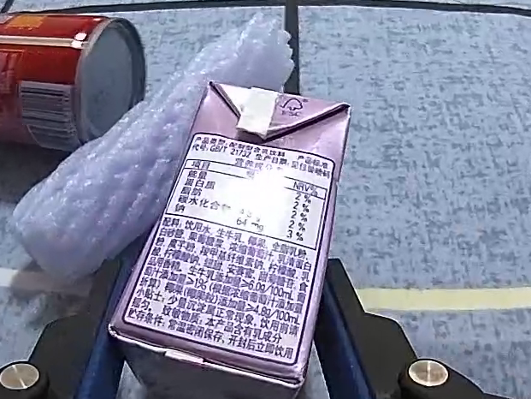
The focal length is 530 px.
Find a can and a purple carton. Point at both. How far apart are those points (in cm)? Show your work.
Can: at (23, 82), depth: about 17.0 cm
Purple carton: at (241, 254), depth: about 9.4 cm
Offset across the image: about 8.1 cm
Depth offset = 17.0 - 9.4 = 7.6 cm
Straight-line distance = sqrt(offset across the image^2 + depth offset^2) = sqrt(8.1^2 + 7.6^2) = 11.1 cm
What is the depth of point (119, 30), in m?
0.18
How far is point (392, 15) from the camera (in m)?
0.23
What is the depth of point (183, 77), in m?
0.17
